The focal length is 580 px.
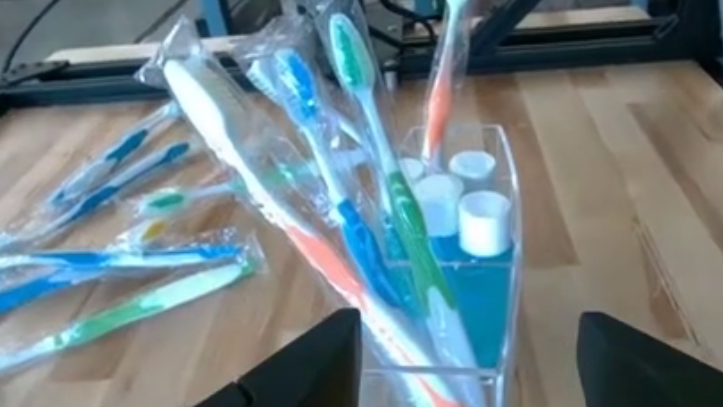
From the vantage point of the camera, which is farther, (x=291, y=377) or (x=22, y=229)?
(x=22, y=229)

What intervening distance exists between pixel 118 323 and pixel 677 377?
0.341 metres

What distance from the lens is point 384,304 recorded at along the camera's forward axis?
0.219m

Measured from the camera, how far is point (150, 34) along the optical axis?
3.390m

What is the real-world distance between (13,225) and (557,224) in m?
0.406

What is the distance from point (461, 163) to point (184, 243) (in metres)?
0.218

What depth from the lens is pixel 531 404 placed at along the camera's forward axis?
0.877 feet

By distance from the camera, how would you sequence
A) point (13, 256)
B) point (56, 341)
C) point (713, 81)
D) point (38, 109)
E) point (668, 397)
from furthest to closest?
point (38, 109), point (713, 81), point (13, 256), point (56, 341), point (668, 397)

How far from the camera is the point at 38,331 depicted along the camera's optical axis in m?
0.363

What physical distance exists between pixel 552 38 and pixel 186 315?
471 mm

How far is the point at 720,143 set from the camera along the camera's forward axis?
0.434 metres

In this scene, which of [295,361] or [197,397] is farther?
[197,397]

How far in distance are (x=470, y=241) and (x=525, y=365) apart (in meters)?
0.090

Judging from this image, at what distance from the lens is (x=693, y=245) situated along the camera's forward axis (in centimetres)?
34.2

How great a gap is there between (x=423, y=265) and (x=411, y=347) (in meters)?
0.035

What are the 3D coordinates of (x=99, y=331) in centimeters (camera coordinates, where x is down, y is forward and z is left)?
(7.6, 35.1, 15.4)

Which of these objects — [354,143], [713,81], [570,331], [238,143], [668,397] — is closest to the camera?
[668,397]

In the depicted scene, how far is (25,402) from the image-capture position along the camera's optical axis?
31.7 centimetres

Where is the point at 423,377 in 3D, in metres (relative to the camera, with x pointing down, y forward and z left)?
(0.064, 0.208, -0.023)

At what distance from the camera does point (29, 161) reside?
1.819 feet

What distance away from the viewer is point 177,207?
0.421m

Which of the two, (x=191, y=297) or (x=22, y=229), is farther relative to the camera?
(x=22, y=229)

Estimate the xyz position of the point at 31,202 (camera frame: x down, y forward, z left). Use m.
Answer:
(0.000, 0.493, 0.265)
